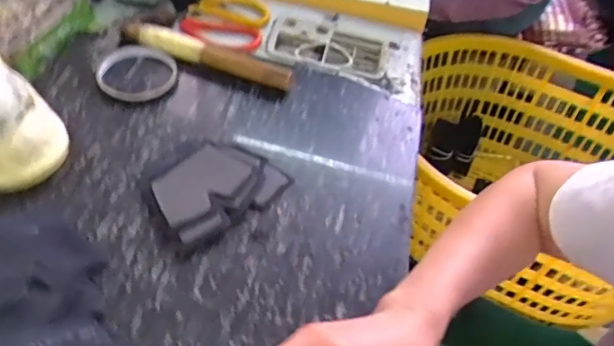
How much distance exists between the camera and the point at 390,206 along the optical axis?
0.482 meters

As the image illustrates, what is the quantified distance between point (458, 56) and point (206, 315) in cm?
88.2

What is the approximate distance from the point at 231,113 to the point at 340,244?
180 millimetres

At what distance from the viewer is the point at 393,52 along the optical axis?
2.194 ft

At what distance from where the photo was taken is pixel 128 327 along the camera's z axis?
14.92 inches

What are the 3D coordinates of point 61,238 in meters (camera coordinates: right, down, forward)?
(-0.191, 0.051, 0.401)

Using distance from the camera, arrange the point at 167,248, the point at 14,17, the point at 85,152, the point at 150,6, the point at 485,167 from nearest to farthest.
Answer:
the point at 167,248 < the point at 85,152 < the point at 14,17 < the point at 150,6 < the point at 485,167

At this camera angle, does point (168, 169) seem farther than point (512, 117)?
No

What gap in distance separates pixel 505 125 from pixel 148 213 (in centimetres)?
96.0

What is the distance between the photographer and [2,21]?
1.783 ft

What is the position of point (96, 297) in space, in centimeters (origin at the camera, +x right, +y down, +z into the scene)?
(-15.6, 9.2, 38.1)

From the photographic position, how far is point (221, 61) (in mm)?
563

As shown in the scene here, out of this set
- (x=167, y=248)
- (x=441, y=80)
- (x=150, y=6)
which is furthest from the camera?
(x=441, y=80)

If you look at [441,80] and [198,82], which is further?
[441,80]

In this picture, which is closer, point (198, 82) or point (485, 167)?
point (198, 82)

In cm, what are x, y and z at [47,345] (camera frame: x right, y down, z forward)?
(-16.6, 11.0, 32.8)

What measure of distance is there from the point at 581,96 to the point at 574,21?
0.202 meters

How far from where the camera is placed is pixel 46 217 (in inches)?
16.72

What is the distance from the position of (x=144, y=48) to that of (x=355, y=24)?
0.930ft

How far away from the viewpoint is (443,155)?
45.04 inches

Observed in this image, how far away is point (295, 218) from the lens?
18.09 inches

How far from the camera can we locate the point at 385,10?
0.680 m

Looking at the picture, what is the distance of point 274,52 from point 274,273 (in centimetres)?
30.9
